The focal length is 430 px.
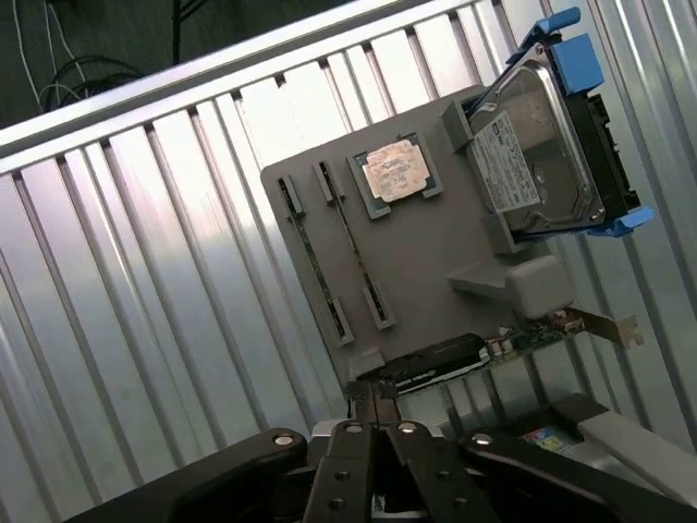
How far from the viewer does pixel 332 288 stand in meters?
0.361

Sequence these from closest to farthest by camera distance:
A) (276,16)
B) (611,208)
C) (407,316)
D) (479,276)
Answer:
(611,208)
(479,276)
(407,316)
(276,16)

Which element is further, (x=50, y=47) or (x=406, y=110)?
(x=50, y=47)

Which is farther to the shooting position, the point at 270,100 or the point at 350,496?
the point at 270,100

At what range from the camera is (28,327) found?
0.369 metres

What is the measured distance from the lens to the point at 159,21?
120.3 centimetres

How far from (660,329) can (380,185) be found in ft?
0.930

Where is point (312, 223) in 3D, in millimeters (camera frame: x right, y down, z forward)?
(-29, -36, 360)

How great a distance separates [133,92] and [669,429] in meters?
0.558

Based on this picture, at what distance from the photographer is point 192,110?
1.215ft

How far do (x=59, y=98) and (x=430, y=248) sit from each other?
1337 millimetres

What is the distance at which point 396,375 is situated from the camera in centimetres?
30.0

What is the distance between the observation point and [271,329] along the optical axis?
372 millimetres

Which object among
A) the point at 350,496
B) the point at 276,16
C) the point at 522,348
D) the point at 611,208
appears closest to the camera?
the point at 350,496

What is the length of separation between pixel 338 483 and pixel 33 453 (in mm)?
412

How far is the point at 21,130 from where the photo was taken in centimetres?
36.4

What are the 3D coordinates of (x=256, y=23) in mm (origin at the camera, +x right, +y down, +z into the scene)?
(-256, -688, 1201)

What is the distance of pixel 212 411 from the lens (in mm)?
371

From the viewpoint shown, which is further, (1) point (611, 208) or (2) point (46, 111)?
(2) point (46, 111)

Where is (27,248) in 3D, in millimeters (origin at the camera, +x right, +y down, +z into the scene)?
(-276, -16, 366)

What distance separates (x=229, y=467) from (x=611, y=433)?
0.301 meters

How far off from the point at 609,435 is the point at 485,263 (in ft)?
0.501

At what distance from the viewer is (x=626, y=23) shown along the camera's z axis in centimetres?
37.5
